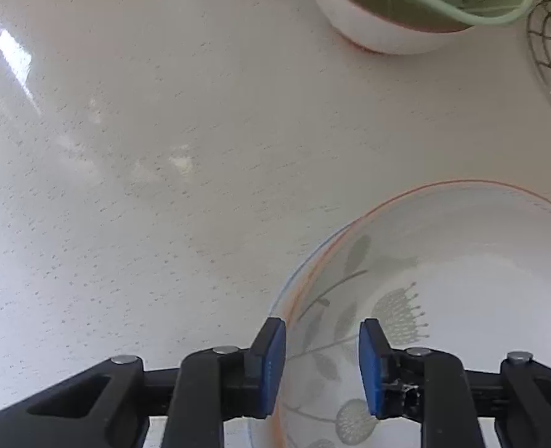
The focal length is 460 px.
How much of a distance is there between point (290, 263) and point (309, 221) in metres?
0.025

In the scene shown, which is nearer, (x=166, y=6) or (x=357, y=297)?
(x=357, y=297)

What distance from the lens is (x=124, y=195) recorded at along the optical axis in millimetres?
235

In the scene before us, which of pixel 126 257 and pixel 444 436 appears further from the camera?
pixel 126 257

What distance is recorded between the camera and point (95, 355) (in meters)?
0.211

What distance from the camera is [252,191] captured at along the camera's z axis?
0.808ft

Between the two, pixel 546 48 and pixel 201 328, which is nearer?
pixel 201 328

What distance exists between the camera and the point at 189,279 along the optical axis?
0.751ft

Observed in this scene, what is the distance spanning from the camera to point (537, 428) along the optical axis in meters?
0.063

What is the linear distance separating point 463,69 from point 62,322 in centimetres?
29.5

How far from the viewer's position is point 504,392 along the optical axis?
3.37 inches

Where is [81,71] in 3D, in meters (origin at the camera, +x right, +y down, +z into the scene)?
(-0.118, -0.090, 0.250)

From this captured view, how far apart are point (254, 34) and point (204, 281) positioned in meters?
0.155

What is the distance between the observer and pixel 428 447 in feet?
0.209

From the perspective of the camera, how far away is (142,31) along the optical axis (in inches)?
10.37

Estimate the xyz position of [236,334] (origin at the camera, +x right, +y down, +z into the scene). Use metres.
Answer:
(-0.020, 0.054, 0.224)

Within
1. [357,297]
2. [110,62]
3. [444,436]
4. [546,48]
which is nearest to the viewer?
[444,436]

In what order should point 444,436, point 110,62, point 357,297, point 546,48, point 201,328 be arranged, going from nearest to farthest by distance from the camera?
point 444,436, point 357,297, point 201,328, point 110,62, point 546,48

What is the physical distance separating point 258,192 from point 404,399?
16.2 cm

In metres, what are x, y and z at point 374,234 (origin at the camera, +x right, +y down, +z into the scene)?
(0.041, 0.004, 0.189)

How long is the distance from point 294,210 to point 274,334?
13.0 cm

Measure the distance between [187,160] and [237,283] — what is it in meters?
0.071

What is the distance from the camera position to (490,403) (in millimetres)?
88
